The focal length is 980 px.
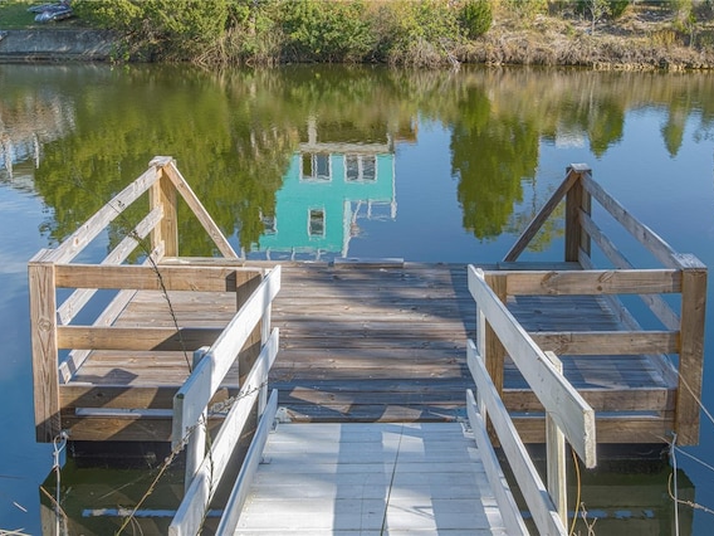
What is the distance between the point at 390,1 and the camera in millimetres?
36747

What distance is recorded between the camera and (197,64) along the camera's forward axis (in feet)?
121

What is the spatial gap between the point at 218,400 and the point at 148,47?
1341 inches

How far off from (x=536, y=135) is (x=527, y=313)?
45.7 ft

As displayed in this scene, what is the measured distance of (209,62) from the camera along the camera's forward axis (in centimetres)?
3686

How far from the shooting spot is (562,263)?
9.14 m

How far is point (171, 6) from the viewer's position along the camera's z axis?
3596cm

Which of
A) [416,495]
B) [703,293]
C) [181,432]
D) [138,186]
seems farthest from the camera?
[138,186]

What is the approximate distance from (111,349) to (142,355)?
1.23 meters

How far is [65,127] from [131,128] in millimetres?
1569

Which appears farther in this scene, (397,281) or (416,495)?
(397,281)

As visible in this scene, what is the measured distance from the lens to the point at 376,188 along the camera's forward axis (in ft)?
55.9

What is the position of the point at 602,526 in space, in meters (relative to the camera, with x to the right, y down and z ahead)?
(1.43, 1.50, 5.66)

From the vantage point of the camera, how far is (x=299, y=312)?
25.4 feet

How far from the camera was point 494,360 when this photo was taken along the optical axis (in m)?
5.26

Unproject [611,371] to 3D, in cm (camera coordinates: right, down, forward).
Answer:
(171, 70, 657)

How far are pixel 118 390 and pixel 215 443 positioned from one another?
211cm

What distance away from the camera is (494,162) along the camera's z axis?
18.1m

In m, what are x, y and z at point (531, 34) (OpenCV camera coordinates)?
(6.72, -9.00, 37.67)

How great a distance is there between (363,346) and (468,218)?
7035mm

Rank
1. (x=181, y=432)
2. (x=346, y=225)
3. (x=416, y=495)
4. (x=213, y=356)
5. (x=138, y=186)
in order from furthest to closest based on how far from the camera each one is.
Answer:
(x=346, y=225), (x=138, y=186), (x=416, y=495), (x=213, y=356), (x=181, y=432)

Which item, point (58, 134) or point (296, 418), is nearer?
point (296, 418)

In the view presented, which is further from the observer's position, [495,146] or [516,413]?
[495,146]
